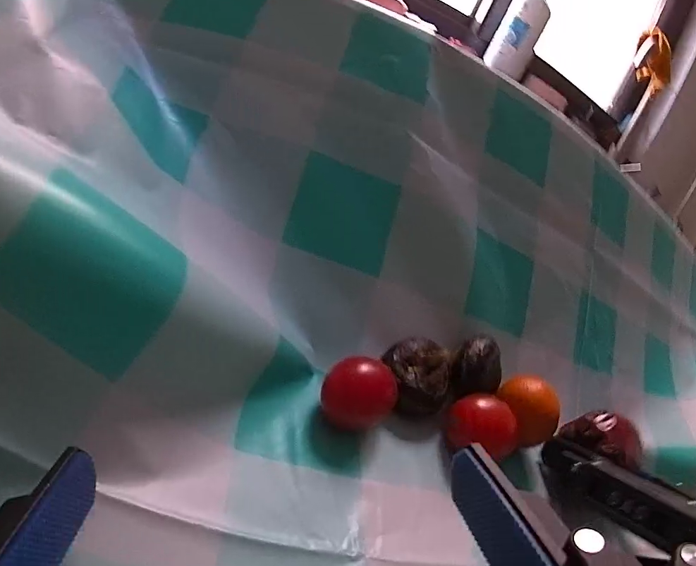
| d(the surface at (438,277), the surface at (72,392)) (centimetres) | 20 |
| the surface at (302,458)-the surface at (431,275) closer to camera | surface at (302,458) |
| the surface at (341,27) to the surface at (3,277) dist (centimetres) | 24 |
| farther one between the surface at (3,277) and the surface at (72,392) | surface at (72,392) |
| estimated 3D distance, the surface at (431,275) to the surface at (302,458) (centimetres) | 13 |
